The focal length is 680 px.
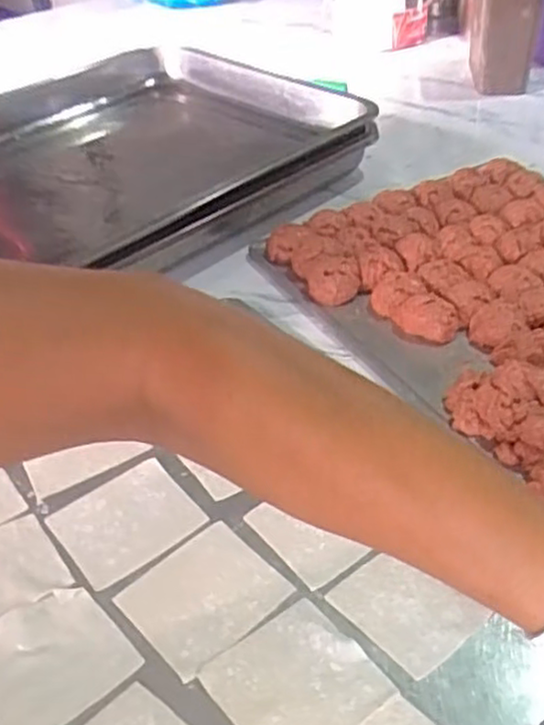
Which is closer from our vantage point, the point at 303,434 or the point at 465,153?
the point at 303,434

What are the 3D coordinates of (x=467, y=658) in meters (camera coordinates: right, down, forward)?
(0.106, 0.162, 0.344)

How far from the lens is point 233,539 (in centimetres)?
43.5

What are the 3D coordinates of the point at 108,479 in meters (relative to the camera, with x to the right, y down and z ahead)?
(-0.113, 0.084, 0.489)

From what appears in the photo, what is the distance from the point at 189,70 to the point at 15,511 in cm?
67.2

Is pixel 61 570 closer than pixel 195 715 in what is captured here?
No

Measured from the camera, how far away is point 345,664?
35.3 centimetres

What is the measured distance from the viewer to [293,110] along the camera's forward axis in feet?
2.92

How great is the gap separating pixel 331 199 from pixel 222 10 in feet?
2.58

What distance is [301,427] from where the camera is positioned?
23.5 centimetres

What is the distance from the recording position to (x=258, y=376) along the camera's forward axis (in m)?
0.24

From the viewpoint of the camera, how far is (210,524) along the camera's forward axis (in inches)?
17.54

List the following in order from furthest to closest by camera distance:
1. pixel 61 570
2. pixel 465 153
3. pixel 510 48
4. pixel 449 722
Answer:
pixel 510 48 → pixel 465 153 → pixel 61 570 → pixel 449 722

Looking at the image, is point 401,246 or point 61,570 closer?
point 61,570

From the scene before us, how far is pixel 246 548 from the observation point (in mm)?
428

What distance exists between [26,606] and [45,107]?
685 millimetres

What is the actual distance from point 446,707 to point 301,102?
729 mm

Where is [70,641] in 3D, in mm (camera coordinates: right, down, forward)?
(-116, 160, 387)

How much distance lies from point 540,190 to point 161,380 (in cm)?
58.4

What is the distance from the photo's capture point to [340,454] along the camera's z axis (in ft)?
0.77

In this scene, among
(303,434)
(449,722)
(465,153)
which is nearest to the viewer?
(303,434)

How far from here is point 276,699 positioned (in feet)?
1.12

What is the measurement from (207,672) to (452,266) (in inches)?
16.41
